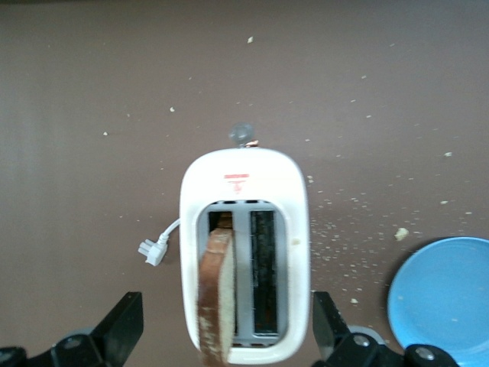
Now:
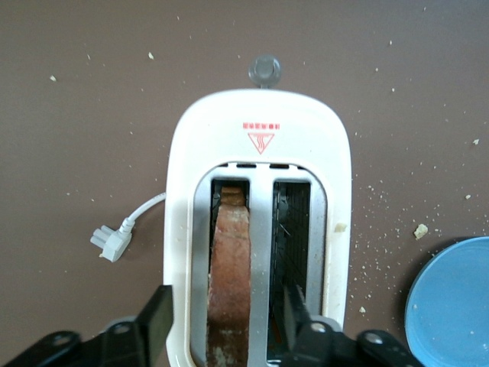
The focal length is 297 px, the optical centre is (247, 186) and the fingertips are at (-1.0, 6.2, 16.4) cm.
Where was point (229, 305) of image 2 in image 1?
[206, 294]
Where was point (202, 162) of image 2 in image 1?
[200, 202]
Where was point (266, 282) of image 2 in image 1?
[248, 280]
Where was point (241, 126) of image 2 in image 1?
[223, 177]
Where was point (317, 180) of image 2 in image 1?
[278, 209]
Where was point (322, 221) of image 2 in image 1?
[284, 237]
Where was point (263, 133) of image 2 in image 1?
[238, 180]
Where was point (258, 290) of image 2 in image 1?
[244, 286]
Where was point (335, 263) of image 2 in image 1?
[294, 266]
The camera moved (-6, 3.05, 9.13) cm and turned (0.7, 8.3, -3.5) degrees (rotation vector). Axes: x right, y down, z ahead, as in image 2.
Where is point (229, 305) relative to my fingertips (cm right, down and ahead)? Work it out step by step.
Match in image 1: (206, 294)
Lens distortion: small
With the camera's turn undone = (206, 294) rotated by (-0.7, -8.3, 3.5) degrees = (154, 298)
Disparity in x = 154 - 229 = -75 px
Pixels from centre = 154 - 247 = -93 px
Depth = (focal length · move right - pixels from centre · move ahead) / disparity = (297 · (-6) - (-93) · 9.13) / (-75) = (-1782 - (-849.09)) / (-75) = -932.91 / (-75) = 12.4 cm
Right of the camera = (x - centre x) · depth / focal length = (229 - 247) · 12.4 / 297 = -0.8 cm
Down from the camera = (y - centre y) · depth / focal length = (305 - 186) · 12.4 / 297 = 5.0 cm
From the fingertips = (right, down, depth) - fingertips = (-0.8, 5.0, 12.4) - (-1.0, 6.2, 16.4) = (0.2, -1.2, -4.0) cm
Between the fingers? maybe
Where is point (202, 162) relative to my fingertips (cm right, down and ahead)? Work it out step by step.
Match in image 1: (200, 202)
Lens distortion: small
With the camera's turn undone = (200, 202) rotated by (-0.7, -8.3, 3.5) degrees = (153, 202)
Disparity in x = 153 - 202 = -49 px
Pixels from centre = 153 - 247 = -94 px
Depth = (focal length · move right - pixels from centre · move ahead) / disparity = (297 · (-6) - (-94) · 9.13) / (-49) = (-1782 - (-858.22)) / (-49) = -923.78 / (-49) = 18.9 cm
Right of the camera = (x - centre x) · depth / focal length = (202 - 247) · 18.9 / 297 = -2.9 cm
Down from the camera = (y - centre y) · depth / focal length = (162 - 186) · 18.9 / 297 = -1.5 cm
From the fingertips = (right, down, depth) - fingertips = (-2.9, -1.5, 18.9) - (-1.0, 6.2, 16.4) = (-1.9, -7.7, 2.5) cm
Between the fingers? no
